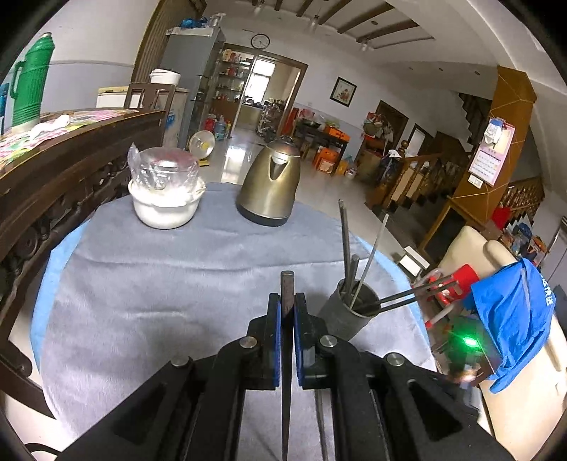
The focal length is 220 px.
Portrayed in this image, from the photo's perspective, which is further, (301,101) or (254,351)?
(301,101)

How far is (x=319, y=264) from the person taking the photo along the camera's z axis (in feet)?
1.714

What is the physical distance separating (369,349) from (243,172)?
8.606 feet

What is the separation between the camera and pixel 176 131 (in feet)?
6.520

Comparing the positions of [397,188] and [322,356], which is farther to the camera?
[397,188]

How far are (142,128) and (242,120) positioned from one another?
443.1 centimetres

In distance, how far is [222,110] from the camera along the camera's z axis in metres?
3.629

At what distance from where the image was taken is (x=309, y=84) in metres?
3.541

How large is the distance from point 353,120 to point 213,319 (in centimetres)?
502.2

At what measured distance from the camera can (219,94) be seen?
136.28 inches

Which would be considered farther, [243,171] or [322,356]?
[243,171]

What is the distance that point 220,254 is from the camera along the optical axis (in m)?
0.434

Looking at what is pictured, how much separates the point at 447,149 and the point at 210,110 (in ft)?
18.305

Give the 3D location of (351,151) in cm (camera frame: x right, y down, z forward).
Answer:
(158.5, -212.7, 452.2)

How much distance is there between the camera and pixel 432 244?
78.59 inches

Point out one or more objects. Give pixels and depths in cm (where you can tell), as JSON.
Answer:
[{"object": "brass-coloured kettle", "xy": [269, 184], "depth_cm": 52.3}, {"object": "blue garment", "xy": [510, 319]}, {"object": "dark carved wooden table", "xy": [52, 184]}, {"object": "grey cup", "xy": [346, 316], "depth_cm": 29.3}, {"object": "grey cloth", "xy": [159, 284], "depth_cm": 32.3}, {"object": "plastic-wrapped lid", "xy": [166, 168], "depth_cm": 35.5}]

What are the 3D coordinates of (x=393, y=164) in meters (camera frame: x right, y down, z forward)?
(1.605, -1.159, 2.729)

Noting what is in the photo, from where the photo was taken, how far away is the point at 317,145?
13.344ft
